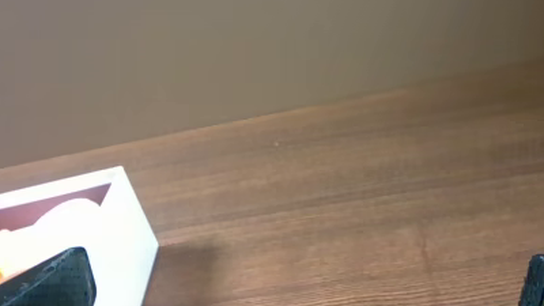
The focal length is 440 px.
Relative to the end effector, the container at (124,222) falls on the left.
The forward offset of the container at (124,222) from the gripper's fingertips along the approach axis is 0.209 metres.
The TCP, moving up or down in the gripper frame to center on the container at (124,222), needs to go 0.158 metres down.
